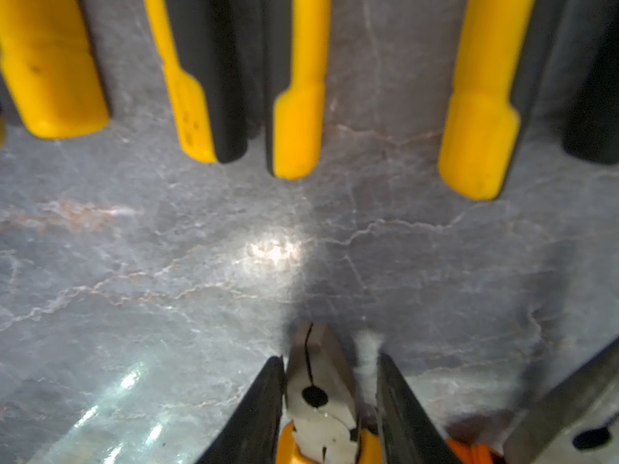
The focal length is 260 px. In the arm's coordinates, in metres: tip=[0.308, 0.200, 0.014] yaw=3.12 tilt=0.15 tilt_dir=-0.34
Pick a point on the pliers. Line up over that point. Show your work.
Pliers: at (578, 422)
Going straight down, the gripper lands at: (328, 374)
Gap right in the picture ≈ 0.068 m
Gap up in the picture ≈ 0.013 m (as if seen from straight overhead; perspective puts the point's pixel below the landing spot)
Picture right, in the arm's axes = (cos(yaw), sin(yaw)) = (cos(3.12), sin(3.12)) = (-1.000, 0.022)
Picture up, in the arm's axes = (-sin(yaw), cos(yaw)) = (-0.022, -1.000)
Move = gap right · picture right + gap up · picture up = 0.068 · (-1.000, 0.022) + 0.013 · (-0.022, -1.000) = (-0.068, -0.012) m
New position = tip + move = (0.308, 0.200) + (-0.068, -0.012) = (0.240, 0.188) m
Length of the move = √((-0.068)² + (-0.012)²) = 0.069 m
Lined up already (within 0.02 m)? 0.069 ≥ 0.02, so no
